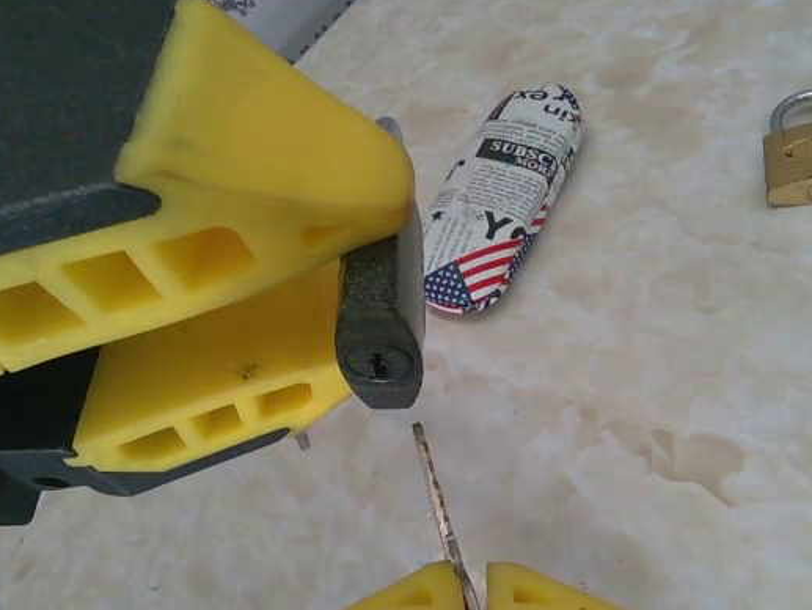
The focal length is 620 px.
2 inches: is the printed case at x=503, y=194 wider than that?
Yes.
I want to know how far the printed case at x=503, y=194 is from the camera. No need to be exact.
About 14 inches.
